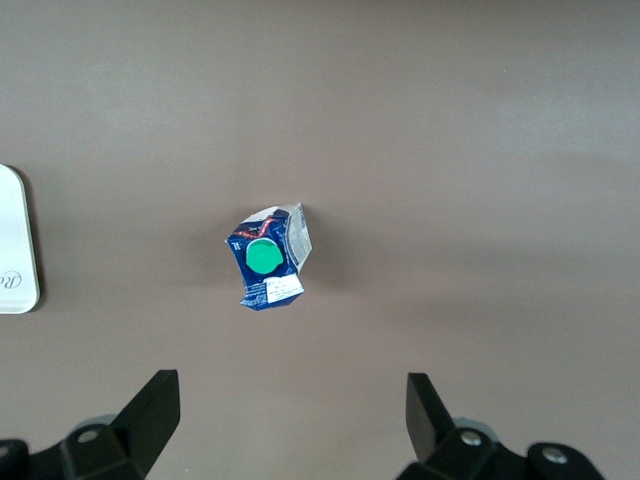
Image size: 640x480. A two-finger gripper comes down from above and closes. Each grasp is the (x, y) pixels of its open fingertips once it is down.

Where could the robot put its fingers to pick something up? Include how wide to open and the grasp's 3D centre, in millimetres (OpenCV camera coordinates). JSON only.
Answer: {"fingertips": [[236, 272], [302, 251]], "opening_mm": 72, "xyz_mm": [-55, 21, 401]}

